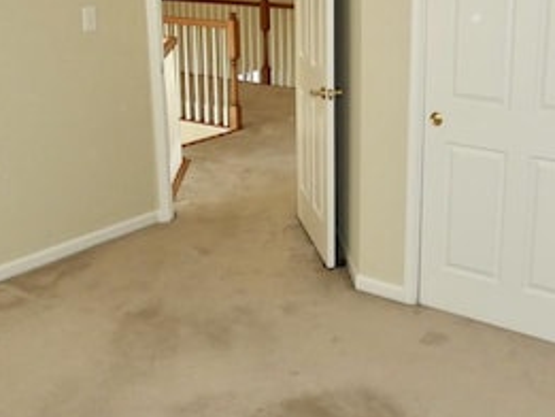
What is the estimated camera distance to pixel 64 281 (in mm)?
3971

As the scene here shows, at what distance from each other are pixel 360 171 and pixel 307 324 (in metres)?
0.74

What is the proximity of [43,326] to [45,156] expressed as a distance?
3.14 feet

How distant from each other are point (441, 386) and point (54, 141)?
232 cm

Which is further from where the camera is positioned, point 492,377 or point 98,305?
point 98,305

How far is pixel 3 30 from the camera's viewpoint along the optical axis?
12.3ft

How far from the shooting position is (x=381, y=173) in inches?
139

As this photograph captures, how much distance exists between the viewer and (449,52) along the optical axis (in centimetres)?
317

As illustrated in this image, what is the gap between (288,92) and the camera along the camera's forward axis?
26.5 feet

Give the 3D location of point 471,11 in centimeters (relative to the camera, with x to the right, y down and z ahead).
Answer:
(79, -80, 306)

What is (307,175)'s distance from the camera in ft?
14.3

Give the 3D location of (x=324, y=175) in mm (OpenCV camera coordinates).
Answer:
(242, -169, 3900)

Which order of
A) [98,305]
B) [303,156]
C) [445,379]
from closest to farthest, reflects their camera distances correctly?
[445,379] < [98,305] < [303,156]

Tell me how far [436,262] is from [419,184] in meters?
0.37

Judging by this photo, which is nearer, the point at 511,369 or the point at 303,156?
the point at 511,369

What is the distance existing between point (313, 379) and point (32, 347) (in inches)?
46.6

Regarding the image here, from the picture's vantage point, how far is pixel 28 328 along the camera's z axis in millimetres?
3520

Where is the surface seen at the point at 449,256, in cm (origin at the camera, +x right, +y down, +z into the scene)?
(77, 21, 345)

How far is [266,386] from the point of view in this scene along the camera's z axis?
3.00m

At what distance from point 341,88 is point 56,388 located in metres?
1.86

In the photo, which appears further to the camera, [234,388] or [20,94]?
[20,94]

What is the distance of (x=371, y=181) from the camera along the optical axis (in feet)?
11.7

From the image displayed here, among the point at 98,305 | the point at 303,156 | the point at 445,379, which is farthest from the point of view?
the point at 303,156
